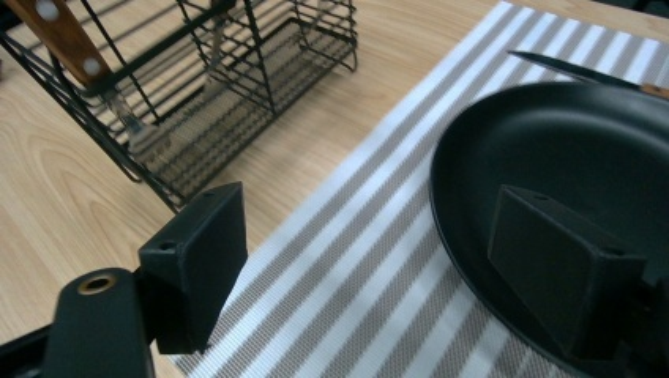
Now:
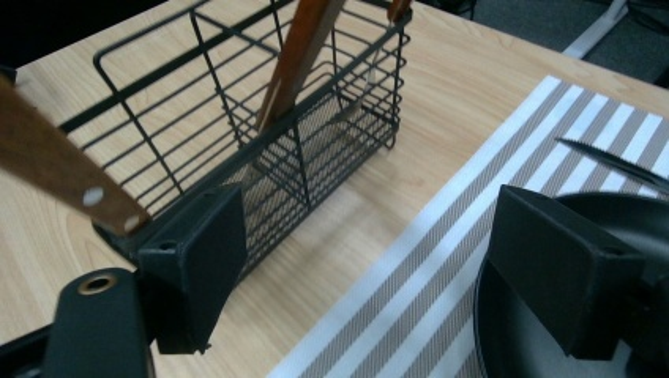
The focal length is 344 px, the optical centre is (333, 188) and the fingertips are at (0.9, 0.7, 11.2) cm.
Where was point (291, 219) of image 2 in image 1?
[252, 130]
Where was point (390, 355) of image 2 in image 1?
[357, 235]
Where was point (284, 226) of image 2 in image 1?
[246, 136]
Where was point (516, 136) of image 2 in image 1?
[471, 52]
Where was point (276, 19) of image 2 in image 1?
out of view
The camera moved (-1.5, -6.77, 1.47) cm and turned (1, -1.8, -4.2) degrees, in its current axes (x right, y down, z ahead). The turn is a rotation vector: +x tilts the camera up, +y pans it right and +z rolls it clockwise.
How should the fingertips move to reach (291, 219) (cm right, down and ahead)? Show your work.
In image 1: (252, 130)
Lens distortion: small
Corrected for the turn = (252, 130) rotated by (-1, 1.8, 4.2) degrees = (268, 131)
Parallax in y = 131 − 219 = -88 px
Pixels from centre = 131 − 188 = -57 px
Depth = (focal length × move down − pixels from centre × move ahead) / parallax = (344 × (-6.77) − (-57) × 1.47) / (-88) = (-2328.88 − (-83.79)) / (-88) = -2245.09 / (-88) = 25.5 cm
Right of the camera = (x − centre x) × depth / focal length = (291 − 333) × 25.5 / 344 = -3.1 cm
Down from the camera = (y − centre y) × depth / focal length = (219 − 188) × 25.5 / 344 = 2.3 cm
Offset = (right, down, depth) − fingertips = (-3.1, 2.3, 25.5) − (0.9, 0.7, 11.2) = (-4.0, 1.6, 14.3) cm
If I closed now, would that point be between the fingertips? no
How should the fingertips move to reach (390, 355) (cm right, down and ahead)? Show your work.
In image 1: (357, 235)
Lens distortion: small
Corrected for the turn = (357, 235) rotated by (-1, 1.8, 4.2) degrees = (364, 243)
Parallax in y = 243 − 355 = -112 px
Pixels from centre = 243 − 188 = 55 px
Depth = (focal length × move down − pixels from centre × move ahead) / parallax = (344 × (-6.77) − 55 × 1.47) / (-112) = (-2328.88 − 80.85) / (-112) = -2409.73 / (-112) = 21.5 cm
Right of the camera = (x − centre x) × depth / focal length = (390 − 333) × 21.5 / 344 = 3.6 cm
Down from the camera = (y − centre y) × depth / focal length = (355 − 188) × 21.5 / 344 = 10.4 cm
Offset = (right, down, depth) − fingertips = (3.6, 10.4, 21.5) − (0.9, 0.7, 11.2) = (2.7, 9.7, 10.3) cm
If I closed now, would that point be between the fingertips? no
